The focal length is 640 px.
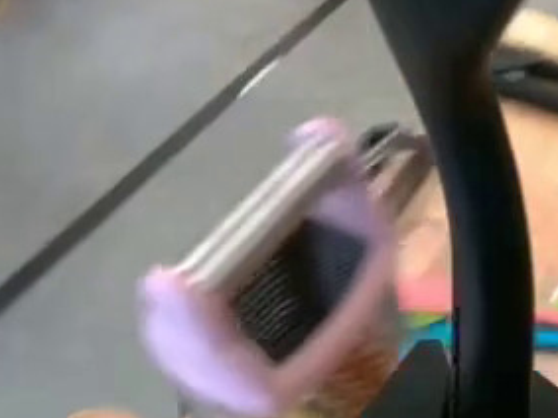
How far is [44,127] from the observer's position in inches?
87.36

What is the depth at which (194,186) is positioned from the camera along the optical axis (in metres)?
1.935

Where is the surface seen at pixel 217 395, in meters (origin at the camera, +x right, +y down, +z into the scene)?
(-0.024, 0.075, 0.261)

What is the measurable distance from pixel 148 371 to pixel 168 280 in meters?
1.354

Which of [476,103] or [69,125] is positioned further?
[69,125]

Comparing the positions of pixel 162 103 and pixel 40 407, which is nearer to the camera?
pixel 40 407

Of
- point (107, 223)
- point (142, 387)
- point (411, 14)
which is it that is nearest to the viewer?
point (411, 14)

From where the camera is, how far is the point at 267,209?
0.861ft

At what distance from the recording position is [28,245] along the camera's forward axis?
1865mm

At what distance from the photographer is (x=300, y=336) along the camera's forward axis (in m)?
0.289

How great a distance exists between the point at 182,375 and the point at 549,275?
0.366 metres

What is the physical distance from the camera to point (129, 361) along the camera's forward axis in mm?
1552

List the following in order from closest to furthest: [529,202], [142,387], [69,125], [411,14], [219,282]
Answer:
[411,14]
[219,282]
[529,202]
[142,387]
[69,125]

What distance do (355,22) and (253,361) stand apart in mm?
2320

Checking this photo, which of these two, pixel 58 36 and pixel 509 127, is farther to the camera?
pixel 58 36

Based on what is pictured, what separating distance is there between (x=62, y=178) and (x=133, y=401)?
0.819 metres

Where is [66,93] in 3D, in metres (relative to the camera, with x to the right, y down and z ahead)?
(-0.688, -0.378, 2.333)

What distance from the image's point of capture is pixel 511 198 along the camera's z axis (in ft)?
0.227

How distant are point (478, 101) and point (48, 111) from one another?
2.350 meters

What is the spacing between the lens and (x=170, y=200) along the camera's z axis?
190.9 cm

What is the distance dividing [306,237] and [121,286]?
147.4cm

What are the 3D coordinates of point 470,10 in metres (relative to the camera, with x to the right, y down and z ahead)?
(0.019, -0.020, 0.064)

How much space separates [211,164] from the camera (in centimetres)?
198.6
